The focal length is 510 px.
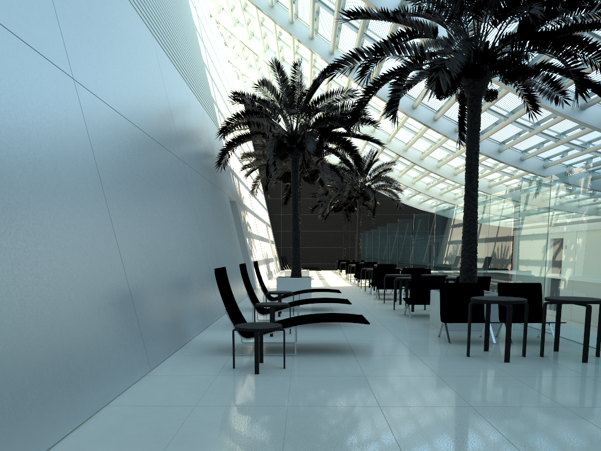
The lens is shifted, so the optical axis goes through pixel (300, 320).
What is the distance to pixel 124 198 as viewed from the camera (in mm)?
6327

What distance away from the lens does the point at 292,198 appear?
14.9 m

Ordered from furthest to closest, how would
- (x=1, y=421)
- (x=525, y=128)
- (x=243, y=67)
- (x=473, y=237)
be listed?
(x=243, y=67) → (x=525, y=128) → (x=473, y=237) → (x=1, y=421)

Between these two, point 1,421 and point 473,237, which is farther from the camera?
point 473,237

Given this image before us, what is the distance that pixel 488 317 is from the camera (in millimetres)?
7049

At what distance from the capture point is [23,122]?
4.20m

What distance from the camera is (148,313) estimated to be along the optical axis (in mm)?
6276

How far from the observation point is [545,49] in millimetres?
7925

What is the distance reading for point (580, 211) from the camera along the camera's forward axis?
7729 mm

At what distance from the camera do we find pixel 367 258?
103 feet

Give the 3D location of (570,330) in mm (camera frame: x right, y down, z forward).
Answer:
(4221, 149, 7992)

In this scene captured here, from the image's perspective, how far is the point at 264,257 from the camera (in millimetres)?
25911

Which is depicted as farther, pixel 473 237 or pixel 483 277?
pixel 483 277

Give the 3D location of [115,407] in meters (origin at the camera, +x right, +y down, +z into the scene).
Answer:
(-1.63, 0.77, 4.52)

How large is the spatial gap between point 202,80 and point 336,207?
19.8m

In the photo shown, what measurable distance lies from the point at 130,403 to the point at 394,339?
4.63 metres

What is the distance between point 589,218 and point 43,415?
7.48 m

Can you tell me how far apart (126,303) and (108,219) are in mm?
947

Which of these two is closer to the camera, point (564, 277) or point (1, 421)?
point (1, 421)

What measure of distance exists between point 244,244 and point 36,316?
50.3ft

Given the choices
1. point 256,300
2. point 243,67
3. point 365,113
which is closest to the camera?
point 256,300

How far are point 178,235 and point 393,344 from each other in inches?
158

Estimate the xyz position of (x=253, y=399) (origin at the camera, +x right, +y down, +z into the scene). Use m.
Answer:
(-0.44, 0.73, 4.79)
